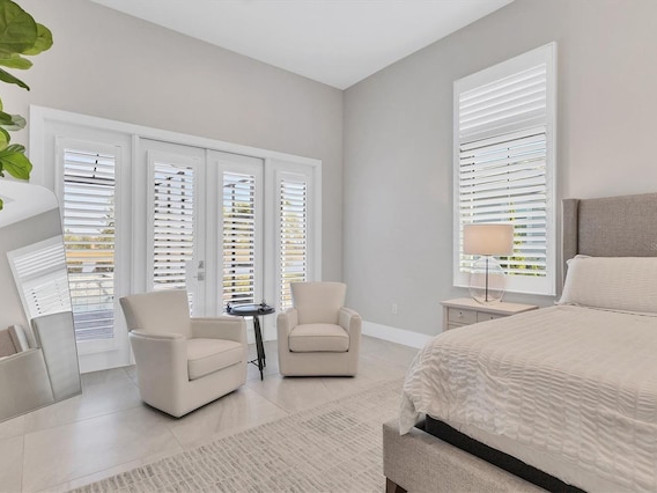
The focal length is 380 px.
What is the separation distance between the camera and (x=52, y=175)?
3320 mm

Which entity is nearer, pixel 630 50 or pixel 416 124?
pixel 630 50

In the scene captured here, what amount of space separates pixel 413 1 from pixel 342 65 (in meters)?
1.39

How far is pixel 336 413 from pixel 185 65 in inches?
149

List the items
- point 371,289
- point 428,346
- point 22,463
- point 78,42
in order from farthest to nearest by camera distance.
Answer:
point 371,289
point 78,42
point 22,463
point 428,346

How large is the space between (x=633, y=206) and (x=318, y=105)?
149 inches

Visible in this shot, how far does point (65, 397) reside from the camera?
2887mm

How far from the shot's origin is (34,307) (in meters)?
2.85

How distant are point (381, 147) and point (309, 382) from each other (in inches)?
121

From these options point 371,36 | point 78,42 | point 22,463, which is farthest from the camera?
point 371,36

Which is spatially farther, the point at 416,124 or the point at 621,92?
the point at 416,124

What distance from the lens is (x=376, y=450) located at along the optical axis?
7.16 feet

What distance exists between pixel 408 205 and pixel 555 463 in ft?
11.7

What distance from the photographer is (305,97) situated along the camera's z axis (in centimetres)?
510

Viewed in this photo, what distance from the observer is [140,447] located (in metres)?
2.20

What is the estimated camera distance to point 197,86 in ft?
13.7

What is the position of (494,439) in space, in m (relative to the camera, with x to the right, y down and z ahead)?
(0.61, 0.71, 1.41)

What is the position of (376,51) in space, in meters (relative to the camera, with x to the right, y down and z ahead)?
(0.56, -2.28, 4.47)

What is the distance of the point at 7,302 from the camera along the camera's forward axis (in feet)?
8.97

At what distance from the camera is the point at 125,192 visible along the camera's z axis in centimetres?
370

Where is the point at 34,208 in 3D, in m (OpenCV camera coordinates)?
(-2.38, -0.30, 3.03)

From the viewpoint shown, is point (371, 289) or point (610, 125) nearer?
point (610, 125)

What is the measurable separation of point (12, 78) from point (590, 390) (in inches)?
66.3
